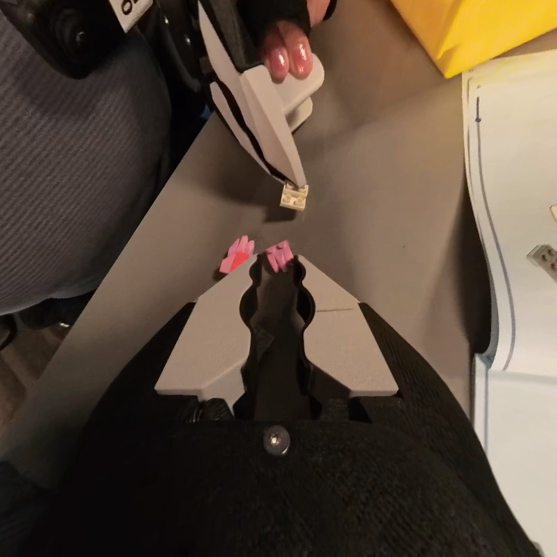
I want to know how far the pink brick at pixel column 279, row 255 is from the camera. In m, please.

0.154 m.

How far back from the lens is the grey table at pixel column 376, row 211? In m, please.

0.150 m.

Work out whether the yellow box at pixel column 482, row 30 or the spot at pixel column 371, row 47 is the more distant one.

The spot at pixel column 371, row 47.

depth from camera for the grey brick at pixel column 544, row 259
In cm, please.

10.6 cm.

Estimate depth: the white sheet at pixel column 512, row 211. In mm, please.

122 mm.

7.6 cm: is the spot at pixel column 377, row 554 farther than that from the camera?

No.

